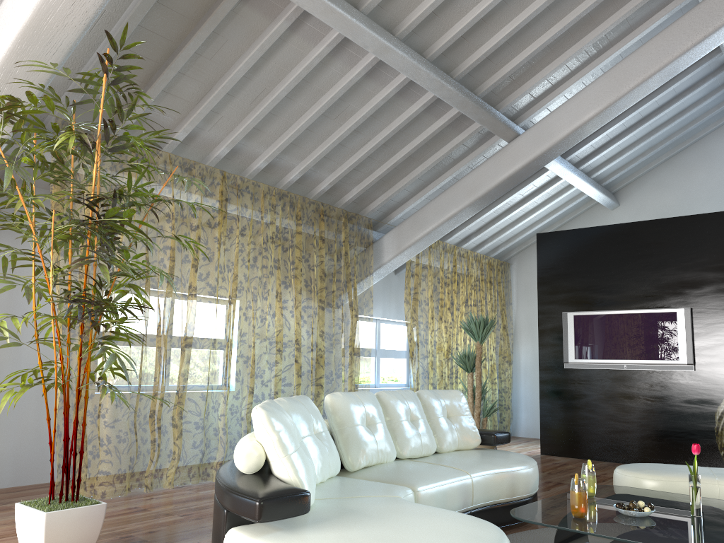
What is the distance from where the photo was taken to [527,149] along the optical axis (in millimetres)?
6079

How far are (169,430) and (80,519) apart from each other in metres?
6.34

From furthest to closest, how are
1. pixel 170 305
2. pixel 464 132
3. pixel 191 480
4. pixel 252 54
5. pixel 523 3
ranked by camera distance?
1. pixel 170 305
2. pixel 191 480
3. pixel 464 132
4. pixel 523 3
5. pixel 252 54

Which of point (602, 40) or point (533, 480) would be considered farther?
point (602, 40)

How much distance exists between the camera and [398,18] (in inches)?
184

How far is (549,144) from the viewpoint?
5953 millimetres

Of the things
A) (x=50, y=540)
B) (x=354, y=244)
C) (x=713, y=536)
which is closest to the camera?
(x=713, y=536)

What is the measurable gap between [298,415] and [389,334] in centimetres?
576

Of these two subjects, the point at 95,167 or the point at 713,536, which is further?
the point at 95,167

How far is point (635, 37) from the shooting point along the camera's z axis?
5.77 m

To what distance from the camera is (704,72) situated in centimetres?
684

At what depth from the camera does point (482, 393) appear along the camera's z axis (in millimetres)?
6571

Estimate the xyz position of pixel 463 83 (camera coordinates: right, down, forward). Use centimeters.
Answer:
(91, -168, 562)

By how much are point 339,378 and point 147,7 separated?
824 centimetres

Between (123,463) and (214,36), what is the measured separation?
643 centimetres

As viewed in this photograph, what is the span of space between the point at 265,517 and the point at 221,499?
0.29 meters

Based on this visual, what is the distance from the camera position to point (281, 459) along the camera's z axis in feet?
8.04

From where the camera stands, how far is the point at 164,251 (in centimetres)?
979

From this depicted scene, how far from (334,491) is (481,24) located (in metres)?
3.85

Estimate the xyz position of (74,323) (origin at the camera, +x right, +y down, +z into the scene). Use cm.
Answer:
(-146, 26, 319)

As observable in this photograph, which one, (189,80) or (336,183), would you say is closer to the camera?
(189,80)

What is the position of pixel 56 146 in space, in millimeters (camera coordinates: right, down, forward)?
(-1408, -579, 2894)

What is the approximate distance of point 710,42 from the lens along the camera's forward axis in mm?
5295
